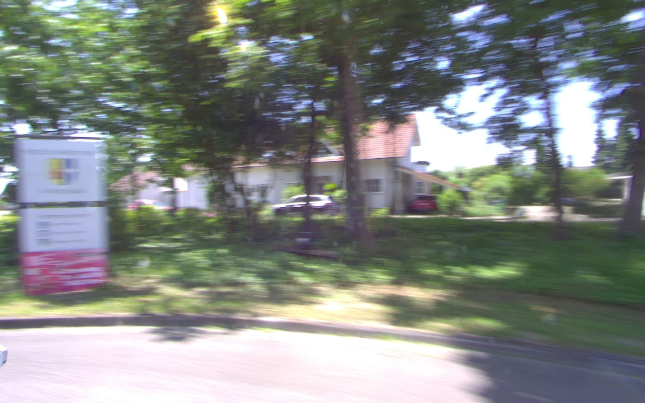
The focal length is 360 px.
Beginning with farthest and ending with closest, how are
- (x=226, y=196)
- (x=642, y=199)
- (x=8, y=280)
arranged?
(x=226, y=196) > (x=642, y=199) > (x=8, y=280)

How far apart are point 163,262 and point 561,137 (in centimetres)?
951

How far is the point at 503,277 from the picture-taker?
5.70 meters

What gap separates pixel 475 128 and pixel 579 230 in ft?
19.8

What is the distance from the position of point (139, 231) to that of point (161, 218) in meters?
4.05

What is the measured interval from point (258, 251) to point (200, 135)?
11.9 feet

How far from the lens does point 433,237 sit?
34.0ft

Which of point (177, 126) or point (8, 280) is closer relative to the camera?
point (8, 280)

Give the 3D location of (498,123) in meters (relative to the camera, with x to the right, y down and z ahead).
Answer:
(6.13, -2.59, 12.46)

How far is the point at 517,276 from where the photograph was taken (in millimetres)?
5769

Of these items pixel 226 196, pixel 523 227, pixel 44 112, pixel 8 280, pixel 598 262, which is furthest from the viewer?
pixel 226 196

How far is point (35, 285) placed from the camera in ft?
19.5

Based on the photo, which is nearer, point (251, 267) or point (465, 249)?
point (251, 267)

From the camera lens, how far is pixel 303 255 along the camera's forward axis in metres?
8.19

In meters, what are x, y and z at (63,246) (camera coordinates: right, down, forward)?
(-4.41, 0.73, 6.08)

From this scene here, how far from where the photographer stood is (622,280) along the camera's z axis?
503 centimetres

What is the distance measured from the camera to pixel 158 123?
34.9ft

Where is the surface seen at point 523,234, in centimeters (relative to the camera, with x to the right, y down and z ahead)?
(592, 94, 1048)

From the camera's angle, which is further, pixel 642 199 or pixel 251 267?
pixel 642 199

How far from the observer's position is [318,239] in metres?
10.2

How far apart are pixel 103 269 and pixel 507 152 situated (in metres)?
12.6

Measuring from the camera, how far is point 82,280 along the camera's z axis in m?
6.21

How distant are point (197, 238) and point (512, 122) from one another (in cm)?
1167
